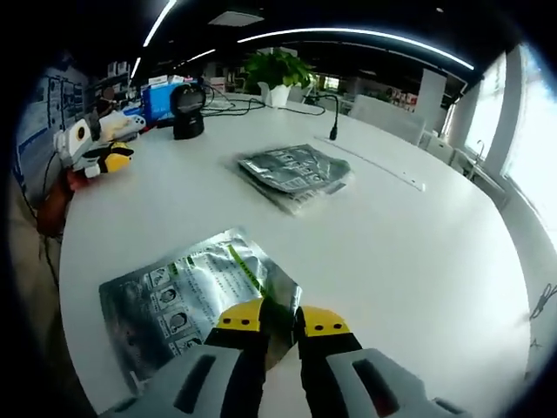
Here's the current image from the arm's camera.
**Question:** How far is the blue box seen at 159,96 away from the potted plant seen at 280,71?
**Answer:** Around 20.5 inches, point to point.

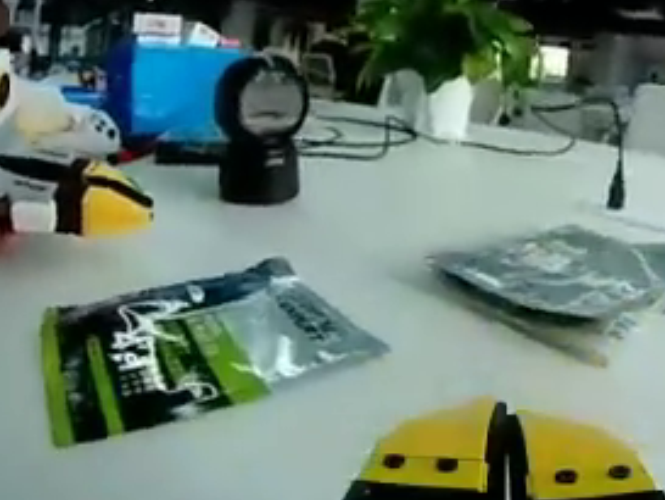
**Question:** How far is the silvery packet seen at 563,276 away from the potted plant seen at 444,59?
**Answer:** Around 27.1 inches, point to point.

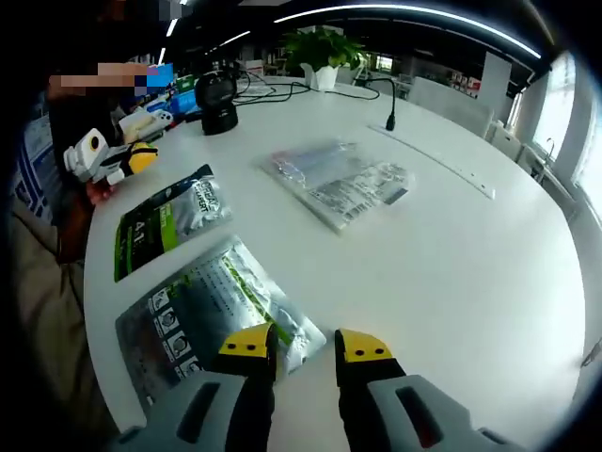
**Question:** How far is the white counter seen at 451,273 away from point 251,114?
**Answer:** Around 20.5 inches, point to point.

